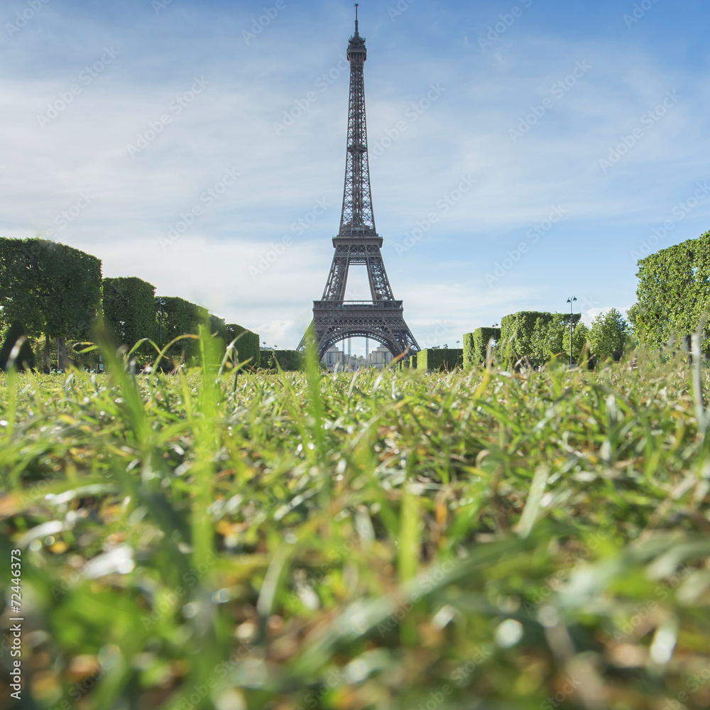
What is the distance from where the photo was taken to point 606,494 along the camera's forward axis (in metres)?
1.07

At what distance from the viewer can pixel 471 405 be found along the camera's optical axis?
1.64 meters

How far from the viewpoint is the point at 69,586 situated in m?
0.72

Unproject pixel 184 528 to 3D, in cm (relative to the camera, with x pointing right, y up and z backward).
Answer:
(-26, -27, -78)

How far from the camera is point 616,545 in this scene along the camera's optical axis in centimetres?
88

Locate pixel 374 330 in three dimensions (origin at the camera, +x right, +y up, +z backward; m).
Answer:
(1.77, 2.22, -45.75)

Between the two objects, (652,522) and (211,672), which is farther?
(652,522)

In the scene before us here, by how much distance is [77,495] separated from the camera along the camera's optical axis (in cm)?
104

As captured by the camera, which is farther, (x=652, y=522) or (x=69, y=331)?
(x=69, y=331)

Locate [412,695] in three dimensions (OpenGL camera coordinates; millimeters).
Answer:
(57, -339, -503)

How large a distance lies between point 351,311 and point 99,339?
4555 centimetres

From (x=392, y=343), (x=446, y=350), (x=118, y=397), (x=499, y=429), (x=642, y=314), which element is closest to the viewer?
(x=499, y=429)

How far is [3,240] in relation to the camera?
29641 millimetres

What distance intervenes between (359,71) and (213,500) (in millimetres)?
68764

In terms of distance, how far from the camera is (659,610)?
1.92ft

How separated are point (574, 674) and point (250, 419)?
1350mm

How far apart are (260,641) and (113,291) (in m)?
38.9

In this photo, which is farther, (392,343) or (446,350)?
(446,350)

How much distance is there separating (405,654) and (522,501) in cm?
63

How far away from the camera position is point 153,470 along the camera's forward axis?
116 cm

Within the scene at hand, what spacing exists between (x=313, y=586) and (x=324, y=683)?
0.68 feet

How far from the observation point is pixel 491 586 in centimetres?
73

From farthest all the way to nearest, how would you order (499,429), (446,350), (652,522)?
(446,350) > (499,429) > (652,522)
